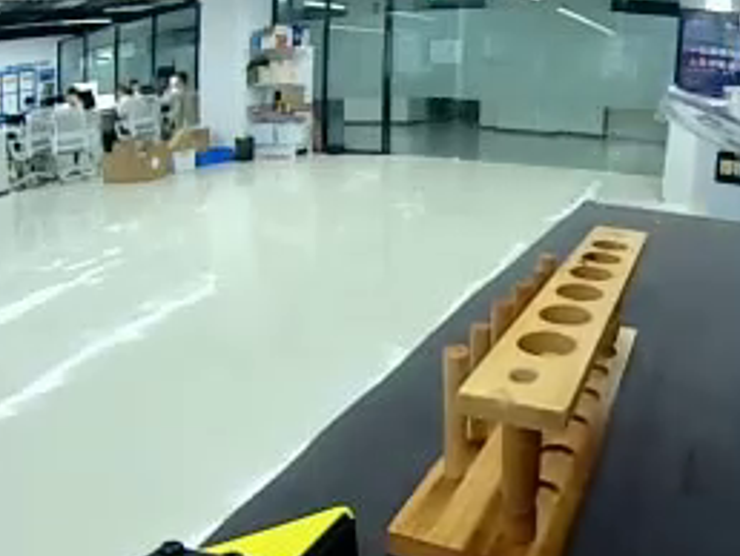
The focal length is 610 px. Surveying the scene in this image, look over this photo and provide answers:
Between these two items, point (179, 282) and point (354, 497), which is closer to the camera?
point (354, 497)

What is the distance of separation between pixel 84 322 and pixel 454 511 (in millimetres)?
3103

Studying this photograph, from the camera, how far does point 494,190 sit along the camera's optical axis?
436.0cm

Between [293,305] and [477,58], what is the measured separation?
148.32 inches

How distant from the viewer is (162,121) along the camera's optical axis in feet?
21.07

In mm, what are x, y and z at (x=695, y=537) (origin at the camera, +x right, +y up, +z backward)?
(134, -115, -217)

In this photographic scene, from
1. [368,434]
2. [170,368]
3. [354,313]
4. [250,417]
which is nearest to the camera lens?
[368,434]

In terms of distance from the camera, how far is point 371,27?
6.01m

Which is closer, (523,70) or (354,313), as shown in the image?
(354,313)

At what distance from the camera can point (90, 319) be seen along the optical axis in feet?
9.72

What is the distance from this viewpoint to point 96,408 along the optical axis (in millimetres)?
2105

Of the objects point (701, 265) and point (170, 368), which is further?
point (170, 368)

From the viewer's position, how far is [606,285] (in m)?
0.29

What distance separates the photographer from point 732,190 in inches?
94.85

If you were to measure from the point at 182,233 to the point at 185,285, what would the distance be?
3.639 feet

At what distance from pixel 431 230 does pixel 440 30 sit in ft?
9.63

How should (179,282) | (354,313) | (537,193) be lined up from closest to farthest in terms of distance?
(354,313) → (179,282) → (537,193)

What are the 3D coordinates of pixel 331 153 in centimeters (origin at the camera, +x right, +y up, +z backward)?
(-46.6, 133.2, -652.3)

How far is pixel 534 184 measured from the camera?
439.3 centimetres

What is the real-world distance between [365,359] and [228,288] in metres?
1.20

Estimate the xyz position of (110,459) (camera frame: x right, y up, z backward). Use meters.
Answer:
(-0.889, -0.550, -1.790)

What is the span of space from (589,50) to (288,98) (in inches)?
123.57

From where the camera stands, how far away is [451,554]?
22.1 cm
